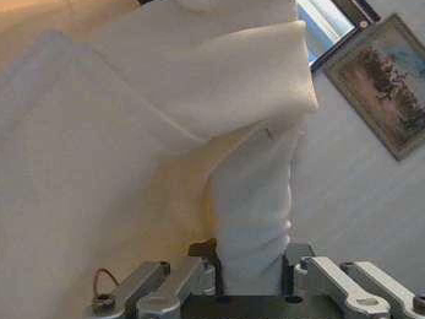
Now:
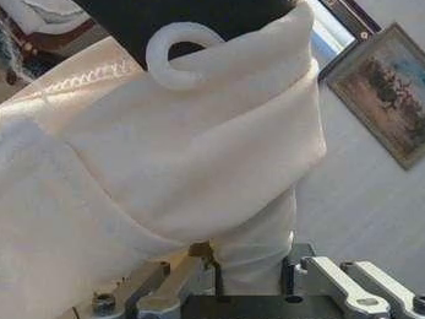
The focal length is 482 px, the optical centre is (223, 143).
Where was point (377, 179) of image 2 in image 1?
[369, 169]
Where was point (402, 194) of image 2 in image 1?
[393, 185]
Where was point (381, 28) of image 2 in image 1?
[380, 18]
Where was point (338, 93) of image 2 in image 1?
[335, 82]
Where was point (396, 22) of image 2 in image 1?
[395, 13]
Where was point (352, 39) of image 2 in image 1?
[351, 28]
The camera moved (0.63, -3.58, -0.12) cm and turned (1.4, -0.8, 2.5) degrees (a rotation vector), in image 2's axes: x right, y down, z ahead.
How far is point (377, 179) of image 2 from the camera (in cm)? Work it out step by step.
Same point in image 1: (369, 169)
Lens distortion: small
Corrected for the turn = (369, 169) rotated by (-1.4, 0.8, -2.5) degrees = (378, 174)
Parallax in y = 174 - 179 = -5 px, too small to triangulate
Estimated depth: about 331.5 cm
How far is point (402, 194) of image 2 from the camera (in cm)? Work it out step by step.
Same point in image 1: (393, 185)
Lens distortion: small
Corrected for the turn = (393, 185) rotated by (-1.4, 0.8, -2.5) degrees = (403, 189)
Parallax in y = 189 - 194 = -5 px, too small to triangulate
Estimated depth: about 329.5 cm
